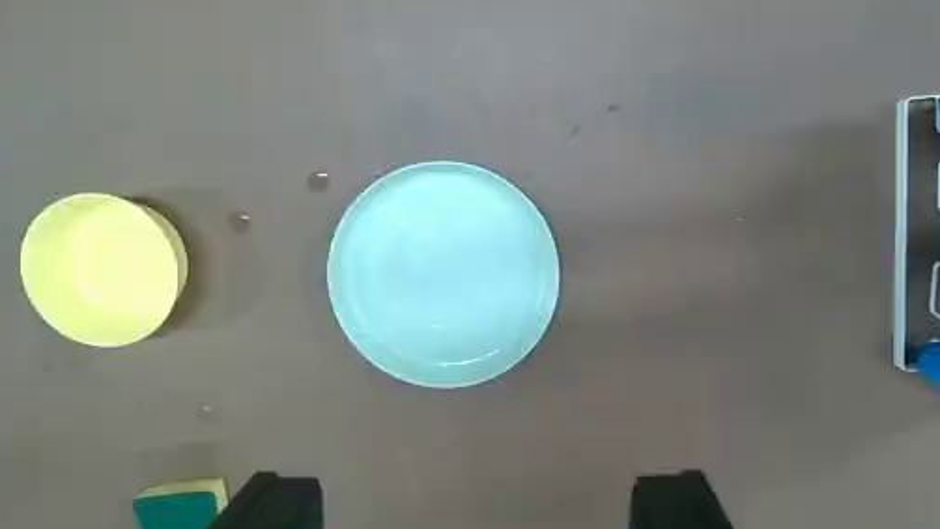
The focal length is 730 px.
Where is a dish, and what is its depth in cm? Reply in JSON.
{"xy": [101, 270], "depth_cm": 58.2}
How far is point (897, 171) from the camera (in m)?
0.583
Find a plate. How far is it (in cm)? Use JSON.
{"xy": [443, 273], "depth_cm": 59.1}
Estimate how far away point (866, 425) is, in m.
0.623
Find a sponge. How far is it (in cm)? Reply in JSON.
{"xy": [178, 522], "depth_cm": 60.1}
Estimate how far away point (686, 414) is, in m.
0.619
